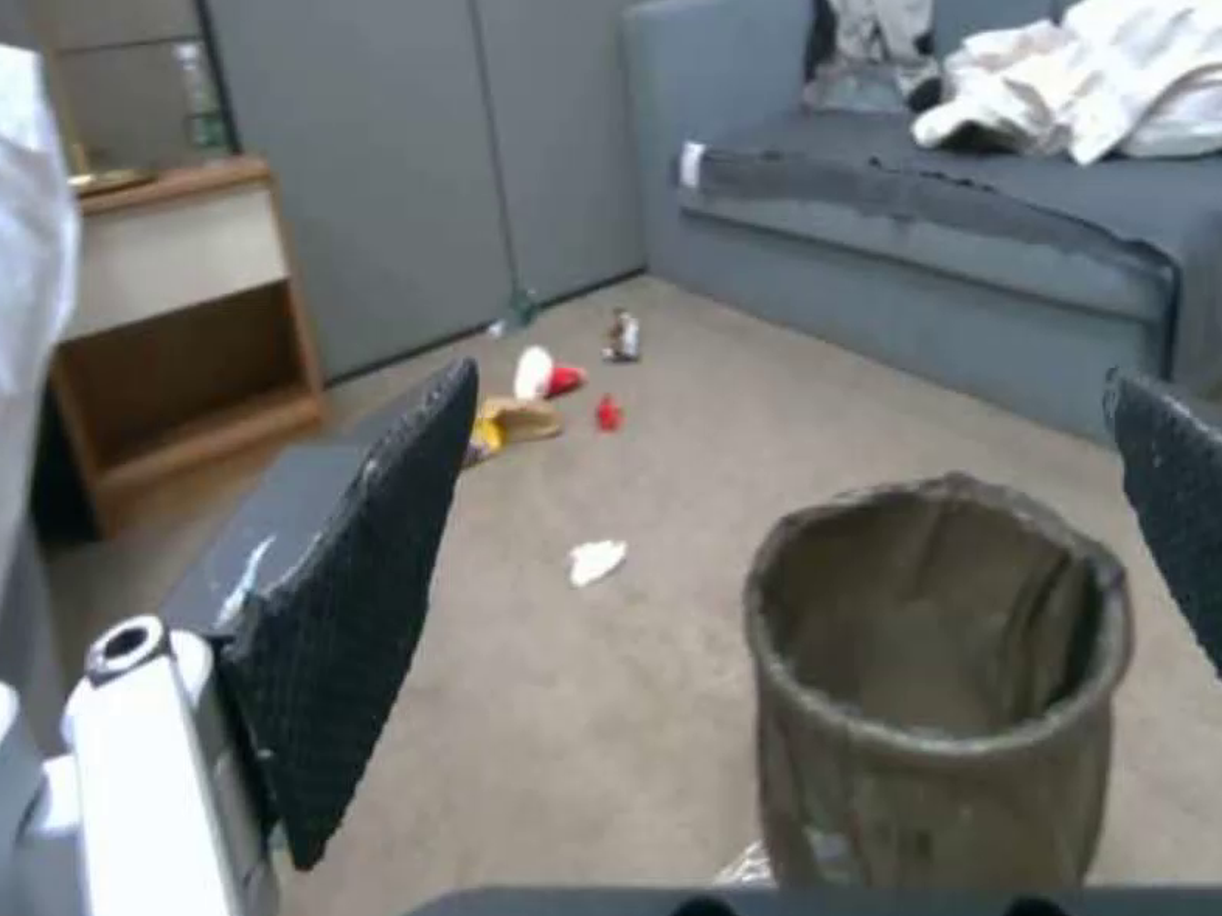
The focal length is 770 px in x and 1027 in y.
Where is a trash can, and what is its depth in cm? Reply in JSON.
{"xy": [938, 705], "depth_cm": 64.2}
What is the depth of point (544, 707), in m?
0.867
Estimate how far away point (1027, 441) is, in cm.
123.0
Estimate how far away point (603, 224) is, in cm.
207.3
